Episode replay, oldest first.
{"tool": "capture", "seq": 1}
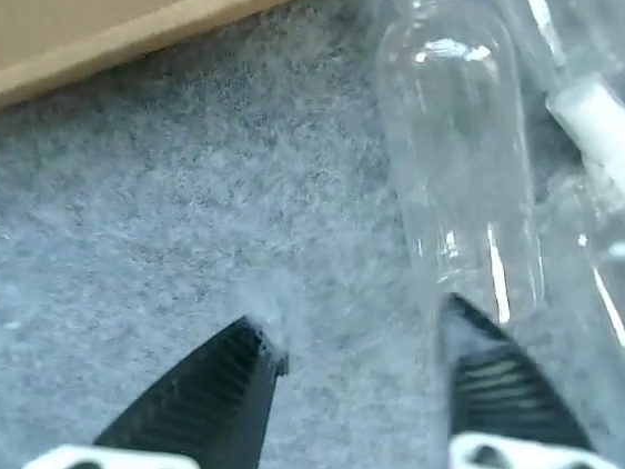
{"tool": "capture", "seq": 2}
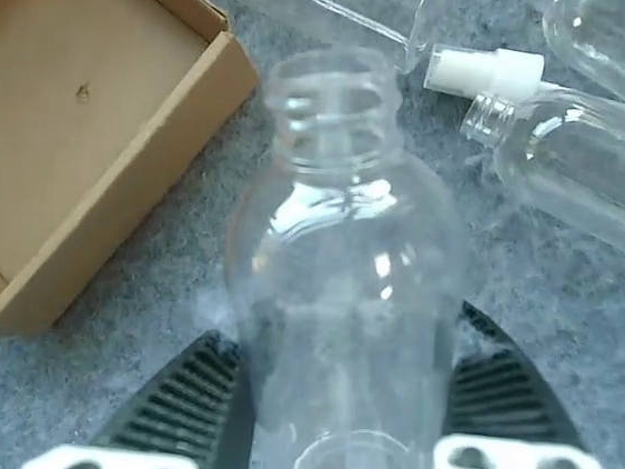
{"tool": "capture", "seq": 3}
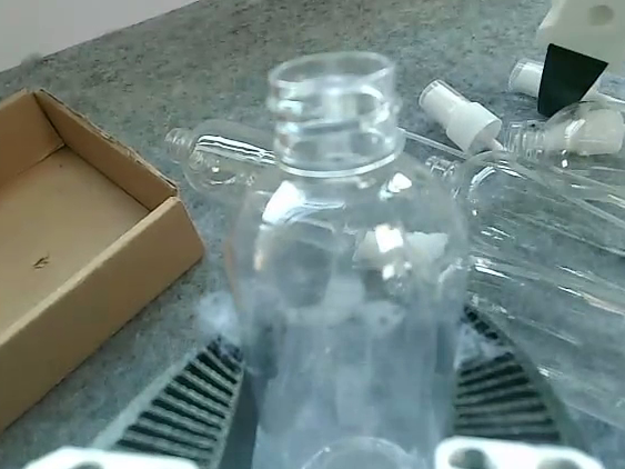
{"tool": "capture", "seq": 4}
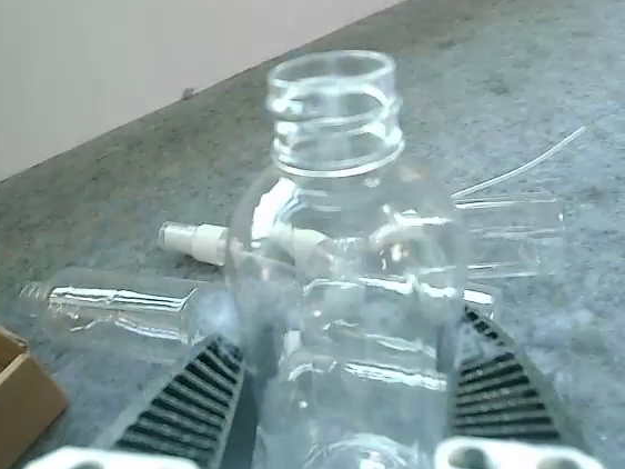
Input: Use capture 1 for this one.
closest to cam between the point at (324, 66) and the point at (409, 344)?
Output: The point at (324, 66).
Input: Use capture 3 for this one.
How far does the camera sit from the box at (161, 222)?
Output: 209 millimeters.
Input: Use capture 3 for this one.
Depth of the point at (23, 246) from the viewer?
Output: 267 millimeters.
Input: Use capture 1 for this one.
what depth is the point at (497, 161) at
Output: 179 millimeters.
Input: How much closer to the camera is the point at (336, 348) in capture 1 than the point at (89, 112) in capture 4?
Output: 231 millimeters.
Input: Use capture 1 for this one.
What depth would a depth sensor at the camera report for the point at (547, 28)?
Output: 167 millimeters.
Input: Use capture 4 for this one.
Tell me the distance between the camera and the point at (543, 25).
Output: 482 millimeters.
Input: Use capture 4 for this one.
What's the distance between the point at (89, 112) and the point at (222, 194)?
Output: 172 millimeters.
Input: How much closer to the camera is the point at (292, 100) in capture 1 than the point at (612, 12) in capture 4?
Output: 308 millimeters.
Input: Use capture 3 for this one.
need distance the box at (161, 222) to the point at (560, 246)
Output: 172 millimeters.
